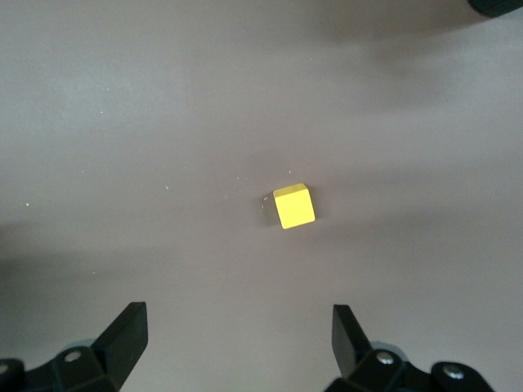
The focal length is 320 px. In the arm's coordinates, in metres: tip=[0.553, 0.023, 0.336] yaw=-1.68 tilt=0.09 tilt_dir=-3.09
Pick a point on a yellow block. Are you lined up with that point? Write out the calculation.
Yellow block: pixel (293, 206)
Going straight down, the gripper lands at: (251, 191)
Error right in the picture ~ 0.061 m
Error up in the picture ~ -0.012 m
Picture right, in the arm's axes = (cos(yaw), sin(yaw)) = (cos(-1.68), sin(-1.68)) = (-0.109, -0.994)
Picture up, in the arm's axes = (-sin(yaw), cos(yaw)) = (0.994, -0.109)
Move = error right * picture right + error up * picture up = 0.061 * (-0.109, -0.994) + (-0.012) * (0.994, -0.109) = (-0.019, -0.059) m
Goal = tip + move = (0.553, 0.023) + (-0.019, -0.059) = (0.534, -0.036) m
Distance to move = sqrt((-0.019)**2 + (-0.059)**2) = 0.062 m
Lined up (within 0.02 m)? 0.062 >= 0.02, so no
